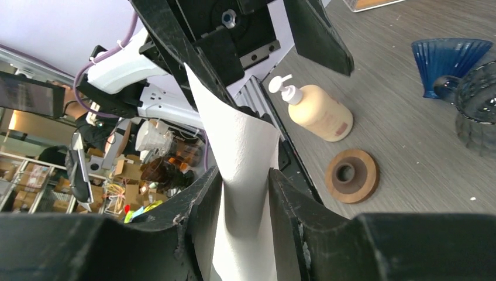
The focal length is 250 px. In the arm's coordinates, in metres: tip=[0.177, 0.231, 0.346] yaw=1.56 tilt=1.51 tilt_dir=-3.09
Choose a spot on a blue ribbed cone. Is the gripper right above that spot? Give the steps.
Blue ribbed cone: pixel (447, 55)
Going straight down, the gripper lands at: (436, 249)
Gap right in the image: about 0.119 m
Gap up in the image: about 0.222 m
Image right, in the arm's axes = (cos(yaw), sin(yaw)) = (cos(1.56), sin(1.56)) = (0.011, 1.000)
Image up, in the arm's axes = (-sin(yaw), cos(yaw)) = (-1.000, 0.011)
Move = gap right * image right + gap up * image up = 0.119 * (0.011, 1.000) + 0.222 * (-1.000, 0.011) = (-0.221, 0.121) m
Target = tip + move = (0.177, 0.231) + (-0.221, 0.121) = (-0.044, 0.352) m
Length of the move = sqrt((-0.221)^2 + 0.121^2) = 0.252 m
Lined up (within 0.02 m)? 0.252 >= 0.02, so no
